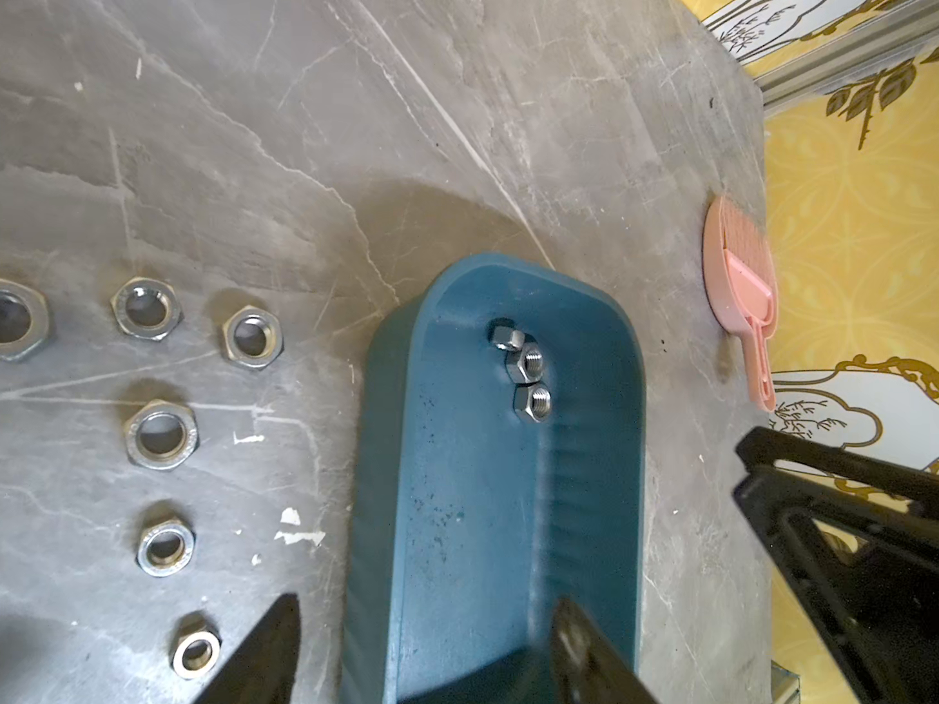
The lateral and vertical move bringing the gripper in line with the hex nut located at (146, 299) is 0.106 metres left and 0.037 metres up.
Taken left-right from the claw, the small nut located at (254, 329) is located 0.072 metres left.
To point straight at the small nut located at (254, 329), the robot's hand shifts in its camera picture up.
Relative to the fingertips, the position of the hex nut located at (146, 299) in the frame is higher.
